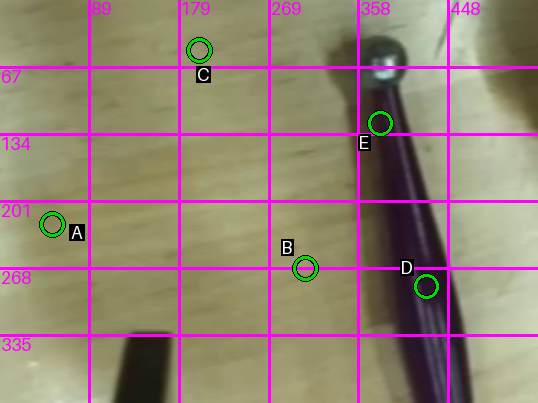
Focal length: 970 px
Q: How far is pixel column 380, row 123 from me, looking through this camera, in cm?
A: 20.9 cm
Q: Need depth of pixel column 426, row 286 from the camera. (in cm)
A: 21.3 cm
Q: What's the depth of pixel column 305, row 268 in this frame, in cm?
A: 22.0 cm
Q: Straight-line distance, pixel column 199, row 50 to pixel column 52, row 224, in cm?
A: 4.9 cm
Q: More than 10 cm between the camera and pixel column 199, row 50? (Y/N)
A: Y
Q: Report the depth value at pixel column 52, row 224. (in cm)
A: 20.9 cm
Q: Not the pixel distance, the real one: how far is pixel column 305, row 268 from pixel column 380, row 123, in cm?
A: 3.7 cm
